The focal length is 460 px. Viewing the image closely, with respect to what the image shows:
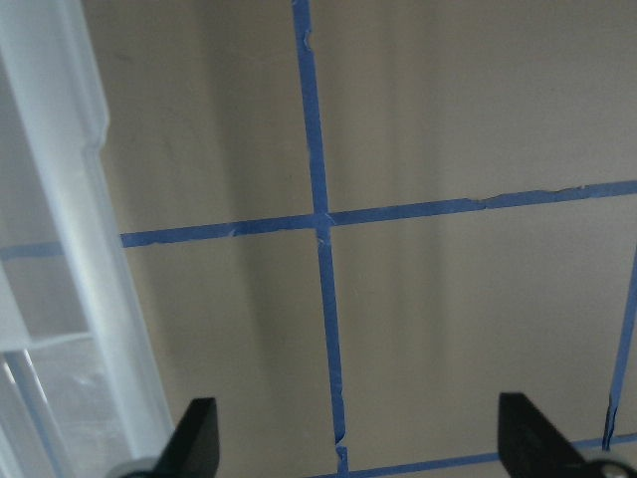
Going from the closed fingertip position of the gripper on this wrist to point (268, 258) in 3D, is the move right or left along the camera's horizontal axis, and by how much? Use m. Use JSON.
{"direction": "left", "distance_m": 0.049}

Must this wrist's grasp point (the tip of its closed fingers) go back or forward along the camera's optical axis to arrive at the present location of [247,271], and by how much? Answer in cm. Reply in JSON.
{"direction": "forward", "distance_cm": 17.0}

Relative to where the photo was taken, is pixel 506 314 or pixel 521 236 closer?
pixel 521 236

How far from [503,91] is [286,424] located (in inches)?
11.84

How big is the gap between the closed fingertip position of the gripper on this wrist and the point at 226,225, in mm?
187

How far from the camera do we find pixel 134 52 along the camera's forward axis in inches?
10.78

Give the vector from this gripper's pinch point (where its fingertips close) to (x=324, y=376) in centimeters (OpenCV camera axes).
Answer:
(-0.8, 5.2, 20.8)

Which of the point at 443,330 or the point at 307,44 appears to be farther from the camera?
the point at 443,330

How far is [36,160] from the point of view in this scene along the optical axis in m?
0.29

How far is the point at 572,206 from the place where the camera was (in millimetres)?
331

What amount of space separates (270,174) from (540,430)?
0.745 ft

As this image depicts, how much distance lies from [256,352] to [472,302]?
169mm

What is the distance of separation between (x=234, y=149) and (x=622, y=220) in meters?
0.28

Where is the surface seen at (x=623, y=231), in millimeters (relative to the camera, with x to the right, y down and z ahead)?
(225, -6, 342)

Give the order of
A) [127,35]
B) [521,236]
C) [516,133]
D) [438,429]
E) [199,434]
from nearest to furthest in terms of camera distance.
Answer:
[199,434]
[127,35]
[516,133]
[521,236]
[438,429]

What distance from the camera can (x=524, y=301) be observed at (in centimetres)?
35.7

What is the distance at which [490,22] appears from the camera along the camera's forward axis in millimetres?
282

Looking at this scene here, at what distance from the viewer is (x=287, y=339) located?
1.158 ft

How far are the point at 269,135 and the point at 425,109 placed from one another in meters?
0.10

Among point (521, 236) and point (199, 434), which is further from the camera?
point (521, 236)

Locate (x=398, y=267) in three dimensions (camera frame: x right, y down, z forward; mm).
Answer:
(57, 21, 338)

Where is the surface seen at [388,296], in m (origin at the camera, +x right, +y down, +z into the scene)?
(0.051, 0.043, 0.346)

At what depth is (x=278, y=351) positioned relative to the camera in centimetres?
35.6

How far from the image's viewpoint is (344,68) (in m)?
0.29

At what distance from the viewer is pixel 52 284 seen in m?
0.32

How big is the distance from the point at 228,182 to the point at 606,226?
0.28m

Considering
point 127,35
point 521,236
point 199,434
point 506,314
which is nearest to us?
point 199,434
